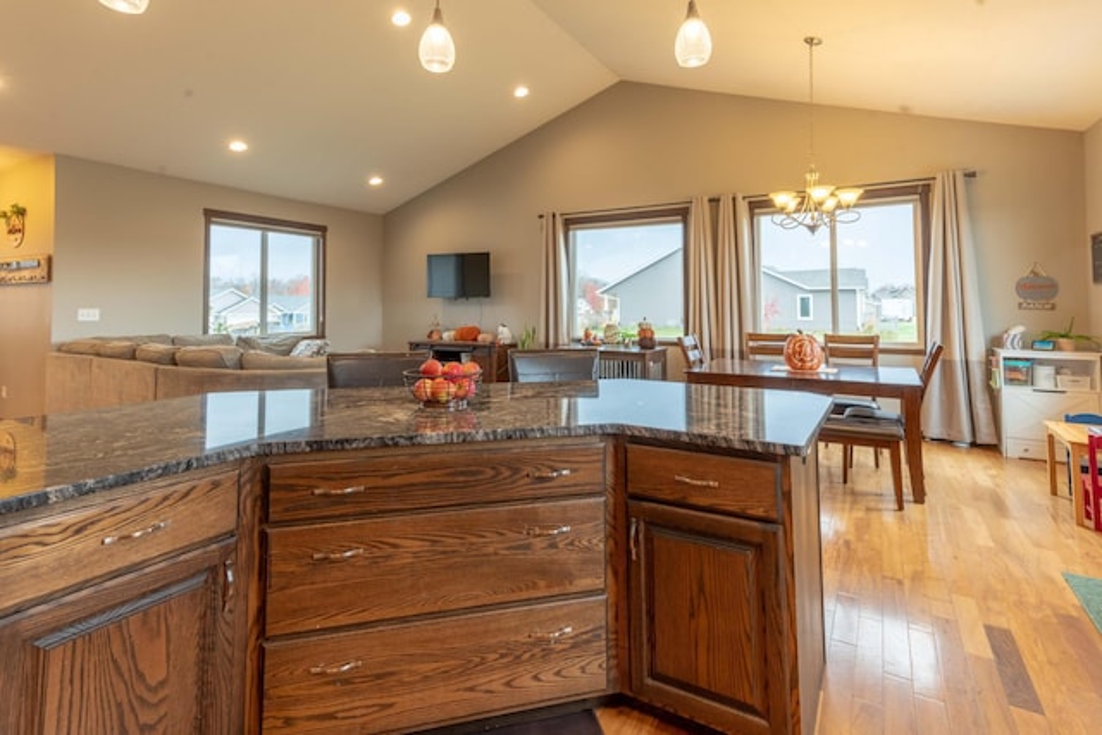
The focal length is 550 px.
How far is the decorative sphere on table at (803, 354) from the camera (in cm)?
371.9
